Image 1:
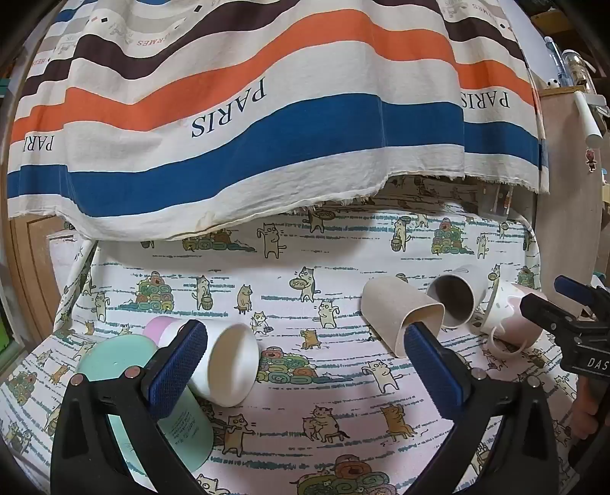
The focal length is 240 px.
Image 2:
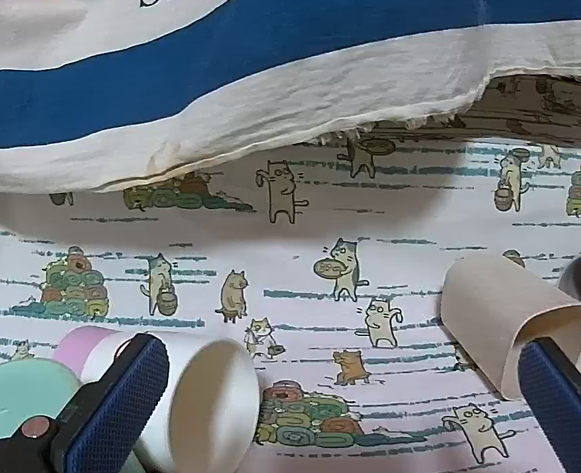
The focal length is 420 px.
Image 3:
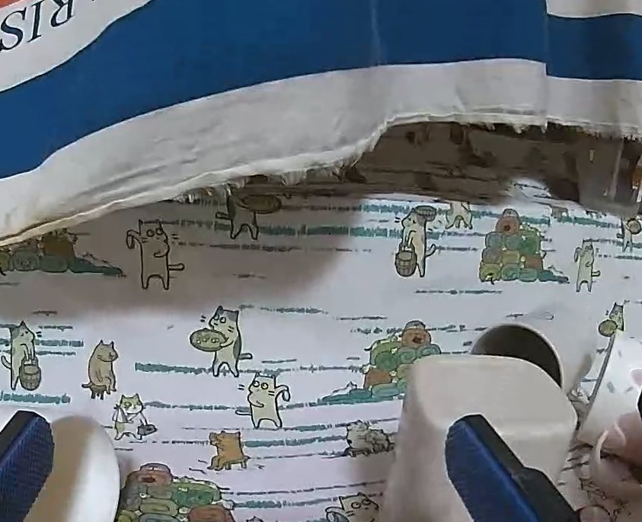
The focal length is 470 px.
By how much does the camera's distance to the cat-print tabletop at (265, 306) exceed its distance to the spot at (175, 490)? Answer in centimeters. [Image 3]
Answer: 11.1 centimetres
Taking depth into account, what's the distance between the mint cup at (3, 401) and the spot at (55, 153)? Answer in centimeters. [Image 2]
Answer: 18.9 centimetres
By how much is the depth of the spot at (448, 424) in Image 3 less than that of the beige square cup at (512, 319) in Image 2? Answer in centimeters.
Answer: 7.5 centimetres
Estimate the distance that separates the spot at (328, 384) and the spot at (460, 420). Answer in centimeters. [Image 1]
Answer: 18.2 centimetres
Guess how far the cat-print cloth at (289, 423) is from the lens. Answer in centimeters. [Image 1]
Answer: 16.2 centimetres
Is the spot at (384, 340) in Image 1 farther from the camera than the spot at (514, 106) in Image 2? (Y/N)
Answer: N
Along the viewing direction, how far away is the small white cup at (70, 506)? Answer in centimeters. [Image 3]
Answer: 17.6 centimetres
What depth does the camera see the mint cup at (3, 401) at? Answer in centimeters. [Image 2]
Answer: 12.5 centimetres
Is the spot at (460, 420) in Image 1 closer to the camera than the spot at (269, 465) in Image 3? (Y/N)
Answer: Y
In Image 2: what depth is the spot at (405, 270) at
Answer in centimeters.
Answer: 34.5 centimetres
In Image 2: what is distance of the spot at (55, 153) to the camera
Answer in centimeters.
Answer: 26.0 centimetres
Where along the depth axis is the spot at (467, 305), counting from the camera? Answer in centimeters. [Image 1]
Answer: 30.7 centimetres
